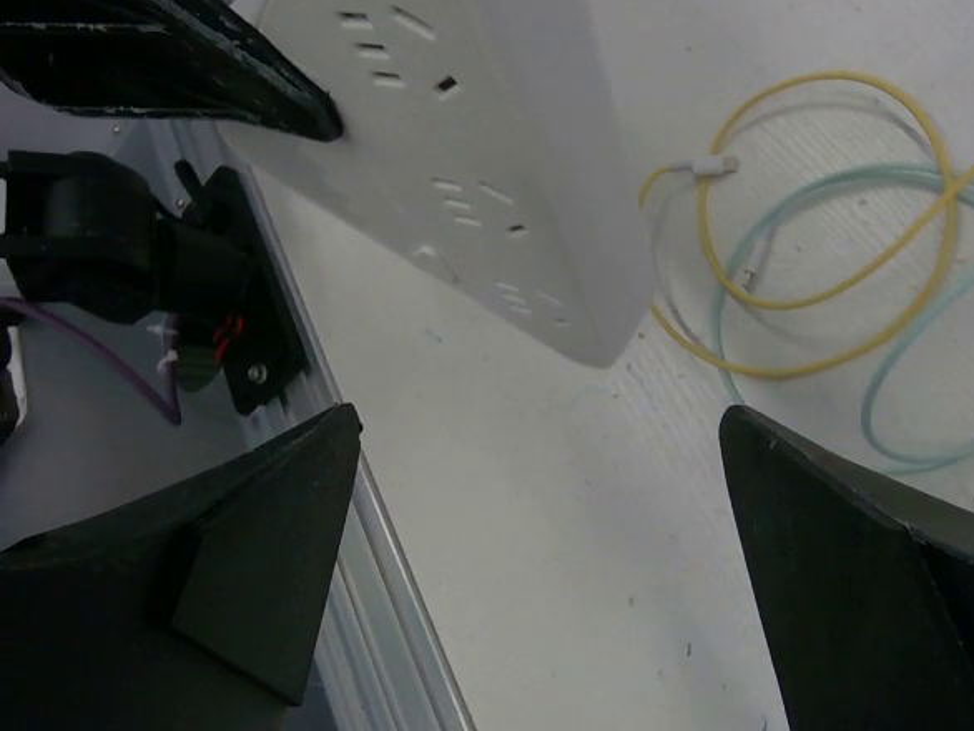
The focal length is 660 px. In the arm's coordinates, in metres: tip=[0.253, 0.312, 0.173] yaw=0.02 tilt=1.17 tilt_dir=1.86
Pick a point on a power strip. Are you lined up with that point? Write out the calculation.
Power strip: pixel (477, 161)
Going straight down, the gripper lands at: (737, 451)
Offset right in the picture ~ 0.004 m
Offset up in the picture ~ 0.050 m
Picture right, in the arm's axes = (cos(yaw), sin(yaw)) = (cos(0.02), sin(0.02)) = (1.000, 0.020)
Picture up, in the arm's axes = (-sin(yaw), cos(yaw)) = (-0.020, 1.000)
Move = offset right * picture right + offset up * picture up = 0.004 * (1.000, 0.020) + 0.050 * (-0.020, 1.000) = (0.003, 0.050) m
Target = tip + move = (0.253, 0.312) + (0.003, 0.050) = (0.256, 0.362) m
Distance to move = sqrt(0.003**2 + 0.050**2) = 0.050 m
Lined up (within 0.02 m)? 0.050 >= 0.02, so no
